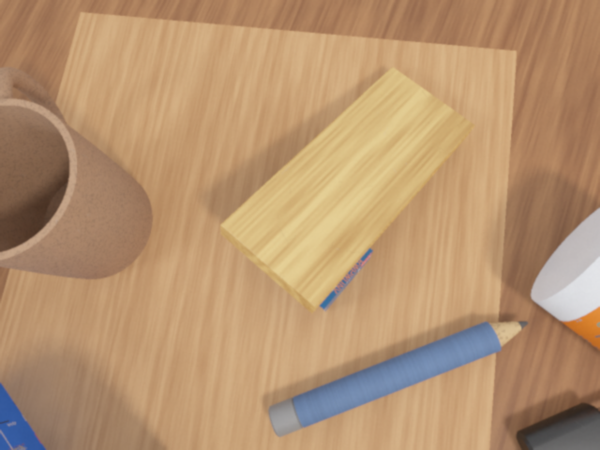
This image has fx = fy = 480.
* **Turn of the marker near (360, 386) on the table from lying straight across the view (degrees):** 21
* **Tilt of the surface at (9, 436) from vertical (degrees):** 0
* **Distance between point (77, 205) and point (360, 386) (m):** 0.164
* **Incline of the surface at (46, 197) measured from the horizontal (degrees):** 86
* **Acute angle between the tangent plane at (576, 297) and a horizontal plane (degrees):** 56
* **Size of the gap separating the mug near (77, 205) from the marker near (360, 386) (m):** 0.117
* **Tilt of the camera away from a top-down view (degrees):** 13
